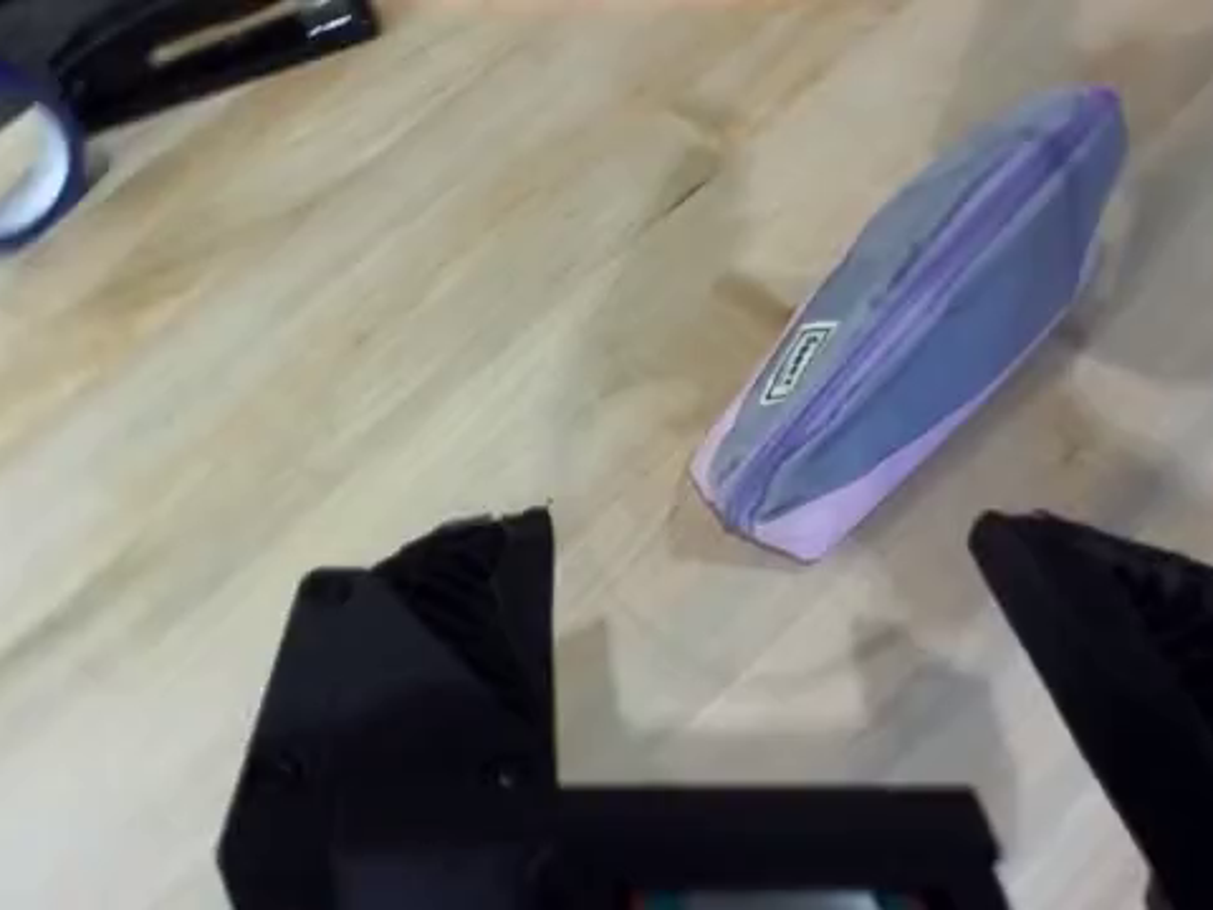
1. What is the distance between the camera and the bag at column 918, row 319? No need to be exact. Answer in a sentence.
From where the picture was taken, the bag at column 918, row 319 is about 32 cm away.
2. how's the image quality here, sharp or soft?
It's fairly soft and blurry, with smeared fine detail.
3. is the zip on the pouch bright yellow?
No, it's purple.
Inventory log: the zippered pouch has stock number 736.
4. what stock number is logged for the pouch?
736
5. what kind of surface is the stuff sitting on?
A light wood-grain surface
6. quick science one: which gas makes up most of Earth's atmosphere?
Nitrogen
